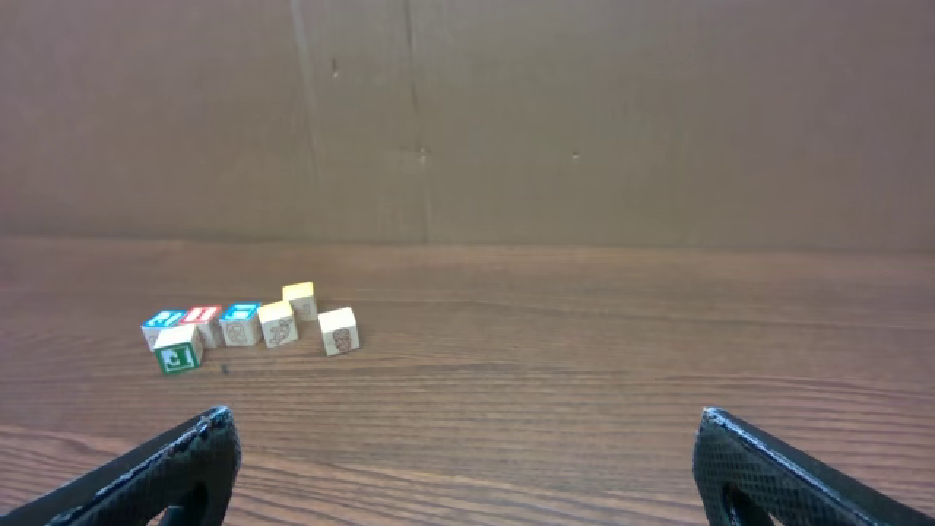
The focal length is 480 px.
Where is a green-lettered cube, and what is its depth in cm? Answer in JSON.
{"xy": [180, 349], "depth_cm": 41.6}
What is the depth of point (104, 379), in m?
0.420
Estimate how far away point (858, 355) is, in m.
0.391
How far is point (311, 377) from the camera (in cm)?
40.8
